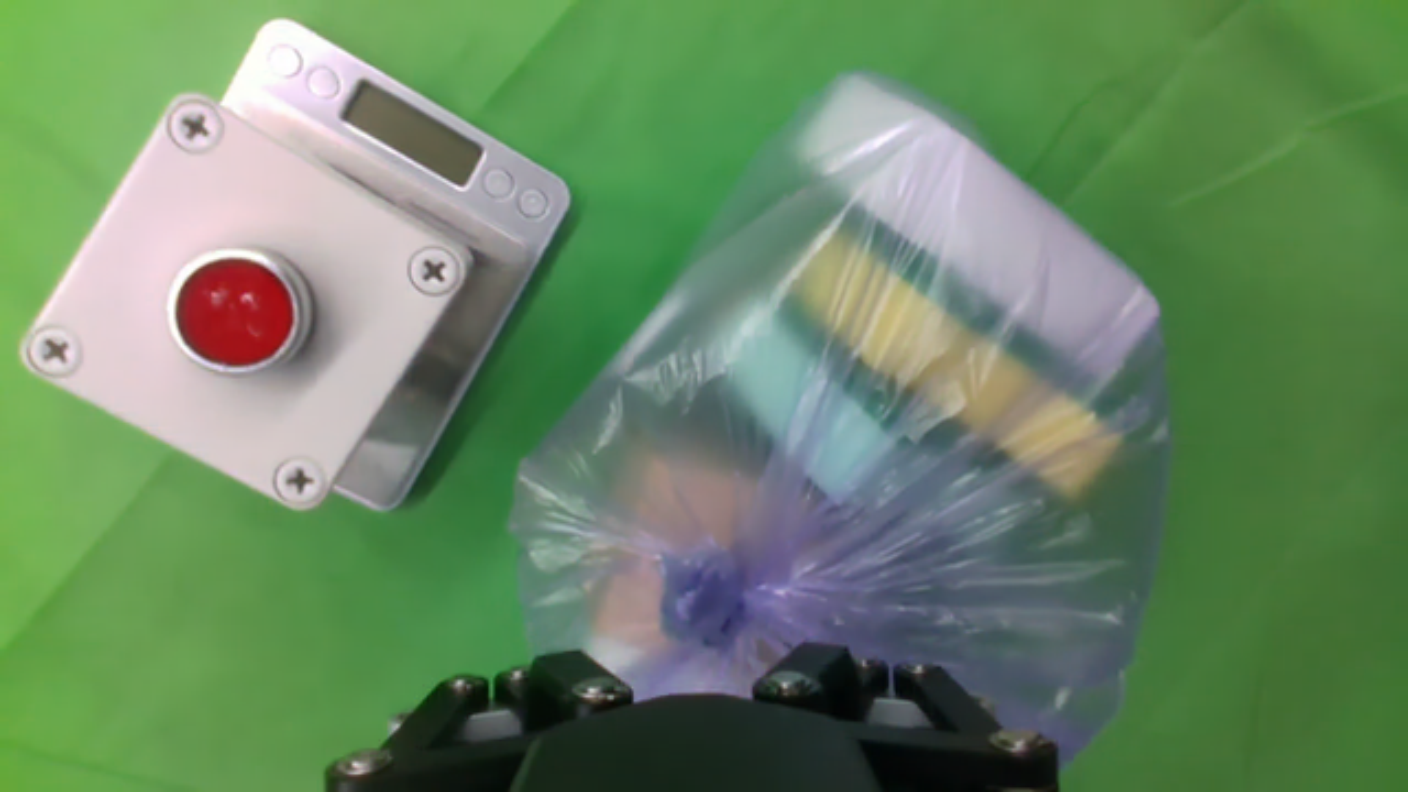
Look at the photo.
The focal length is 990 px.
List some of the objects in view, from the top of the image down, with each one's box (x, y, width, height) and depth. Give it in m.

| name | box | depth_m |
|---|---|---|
| silver digital scale | [22, 20, 548, 490] | 0.227 |
| transparent purple plastic bag | [510, 75, 660, 684] | 0.258 |

